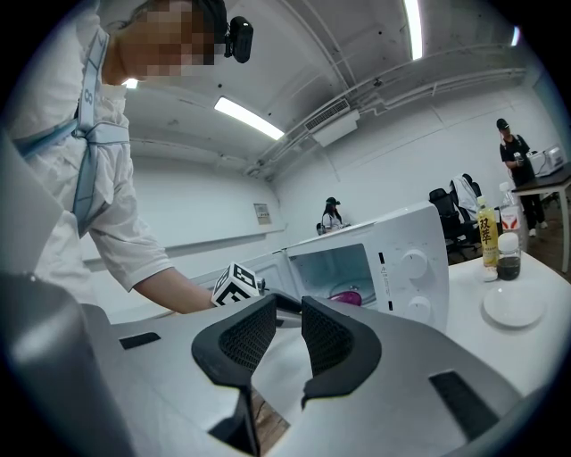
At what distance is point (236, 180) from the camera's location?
270.8cm

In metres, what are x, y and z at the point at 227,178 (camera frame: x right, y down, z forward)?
(-1.201, -0.990, 2.531)

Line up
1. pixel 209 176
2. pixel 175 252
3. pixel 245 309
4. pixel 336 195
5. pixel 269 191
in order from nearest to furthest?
pixel 245 309
pixel 175 252
pixel 209 176
pixel 336 195
pixel 269 191

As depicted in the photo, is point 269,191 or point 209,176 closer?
point 209,176

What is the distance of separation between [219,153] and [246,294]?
8.504 feet

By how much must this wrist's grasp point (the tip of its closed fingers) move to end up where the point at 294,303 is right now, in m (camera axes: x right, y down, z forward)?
(0.027, 0.122, 0.180)

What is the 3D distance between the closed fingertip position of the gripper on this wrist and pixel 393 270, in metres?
0.182

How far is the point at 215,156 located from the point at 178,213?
1184 mm

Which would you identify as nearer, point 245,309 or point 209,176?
point 245,309

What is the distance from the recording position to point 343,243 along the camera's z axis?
0.885 feet

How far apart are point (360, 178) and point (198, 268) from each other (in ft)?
10.473

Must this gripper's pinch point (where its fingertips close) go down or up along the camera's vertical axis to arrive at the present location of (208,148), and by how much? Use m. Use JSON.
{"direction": "up", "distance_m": 1.396}

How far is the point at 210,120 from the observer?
1.582 m

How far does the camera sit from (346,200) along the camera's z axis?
250.4cm

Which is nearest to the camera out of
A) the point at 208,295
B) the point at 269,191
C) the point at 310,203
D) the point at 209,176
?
the point at 208,295

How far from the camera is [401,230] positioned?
0.152 meters

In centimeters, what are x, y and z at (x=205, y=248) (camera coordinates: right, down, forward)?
(-129.0, 33.5, 196.7)

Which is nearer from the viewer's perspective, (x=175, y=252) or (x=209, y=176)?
(x=175, y=252)

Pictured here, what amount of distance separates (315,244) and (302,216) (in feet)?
9.281

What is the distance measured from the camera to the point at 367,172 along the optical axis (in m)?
2.212

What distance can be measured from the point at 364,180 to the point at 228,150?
8.568ft

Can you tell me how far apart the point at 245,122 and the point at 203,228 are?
5.536ft

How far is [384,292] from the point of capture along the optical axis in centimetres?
21.1

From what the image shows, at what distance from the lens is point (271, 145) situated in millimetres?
2391

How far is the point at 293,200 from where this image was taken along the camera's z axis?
10.566 ft

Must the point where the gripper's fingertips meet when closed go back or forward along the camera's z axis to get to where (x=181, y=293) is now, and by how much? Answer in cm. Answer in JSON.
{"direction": "forward", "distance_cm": 9.0}

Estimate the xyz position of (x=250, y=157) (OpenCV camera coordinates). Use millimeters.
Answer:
(-761, -1484, 2623)
